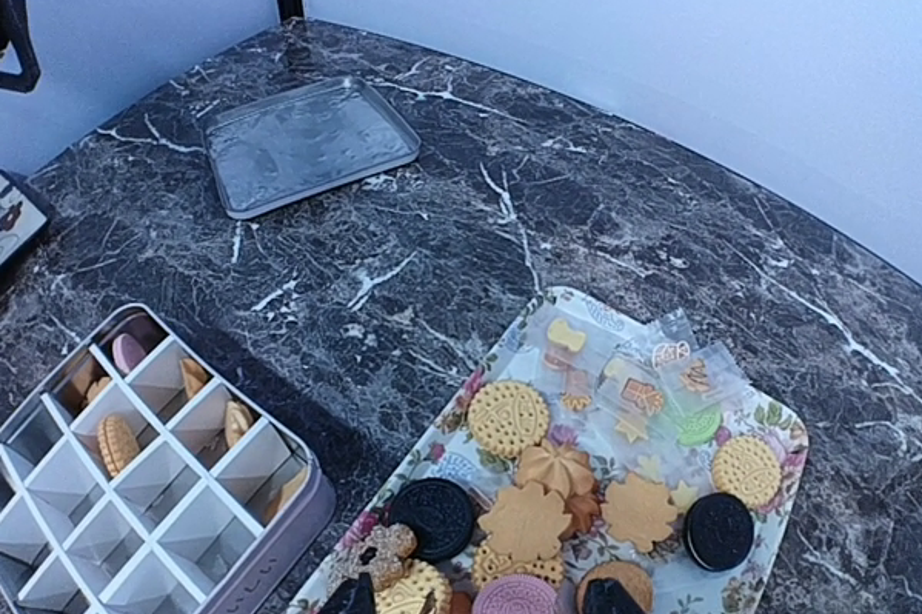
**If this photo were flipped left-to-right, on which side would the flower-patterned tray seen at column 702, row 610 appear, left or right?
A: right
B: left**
B: left

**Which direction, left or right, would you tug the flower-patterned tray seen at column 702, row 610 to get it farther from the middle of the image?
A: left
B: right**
B: right

